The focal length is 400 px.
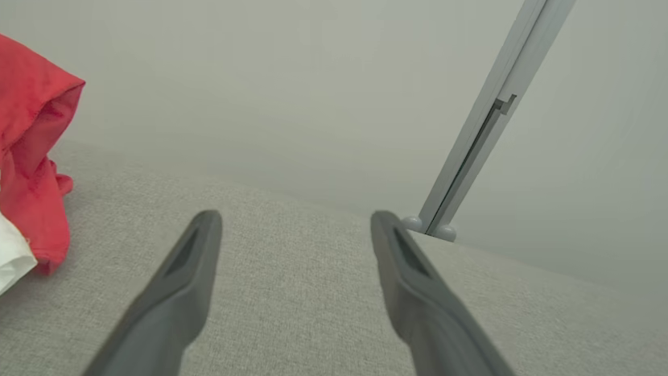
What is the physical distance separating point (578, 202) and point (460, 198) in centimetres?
20.8

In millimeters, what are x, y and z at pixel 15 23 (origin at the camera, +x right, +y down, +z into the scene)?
(-537, -279, 621)

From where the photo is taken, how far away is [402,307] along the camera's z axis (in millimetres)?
81

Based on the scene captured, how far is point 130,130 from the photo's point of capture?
0.700 m

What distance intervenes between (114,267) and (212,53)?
0.465m

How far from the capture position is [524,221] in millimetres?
760

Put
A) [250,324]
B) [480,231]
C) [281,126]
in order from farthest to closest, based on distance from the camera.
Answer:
1. [480,231]
2. [281,126]
3. [250,324]

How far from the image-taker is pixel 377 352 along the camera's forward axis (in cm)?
26.9

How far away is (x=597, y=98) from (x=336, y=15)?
1.433 ft

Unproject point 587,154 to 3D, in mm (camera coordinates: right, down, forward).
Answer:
(432, -57, 695)

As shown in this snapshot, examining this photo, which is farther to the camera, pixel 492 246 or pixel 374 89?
pixel 492 246

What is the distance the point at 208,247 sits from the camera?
9.1cm

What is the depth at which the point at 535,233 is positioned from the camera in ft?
2.525

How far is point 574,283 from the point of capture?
46.8 centimetres

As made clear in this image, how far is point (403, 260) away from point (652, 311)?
1.771 feet

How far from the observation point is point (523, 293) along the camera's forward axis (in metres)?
0.401

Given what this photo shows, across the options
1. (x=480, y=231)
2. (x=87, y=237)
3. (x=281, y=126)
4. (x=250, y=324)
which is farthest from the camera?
(x=480, y=231)

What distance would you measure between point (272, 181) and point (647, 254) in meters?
0.731

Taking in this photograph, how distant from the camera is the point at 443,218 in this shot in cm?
76.7

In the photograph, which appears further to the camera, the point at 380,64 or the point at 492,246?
the point at 492,246

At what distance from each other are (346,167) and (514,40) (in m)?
0.331

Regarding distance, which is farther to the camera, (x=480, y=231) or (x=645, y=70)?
(x=480, y=231)

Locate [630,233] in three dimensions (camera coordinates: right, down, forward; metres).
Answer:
(0.553, 0.086, 0.758)
